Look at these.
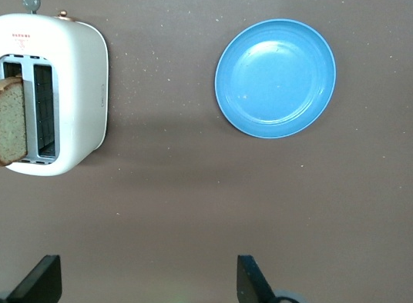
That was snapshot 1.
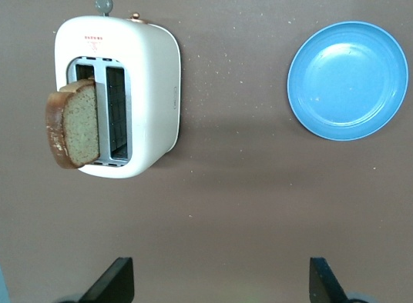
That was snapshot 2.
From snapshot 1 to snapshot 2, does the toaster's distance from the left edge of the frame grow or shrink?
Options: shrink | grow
grow
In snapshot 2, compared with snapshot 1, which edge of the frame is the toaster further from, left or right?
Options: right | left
left
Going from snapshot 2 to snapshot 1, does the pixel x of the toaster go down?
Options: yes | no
yes
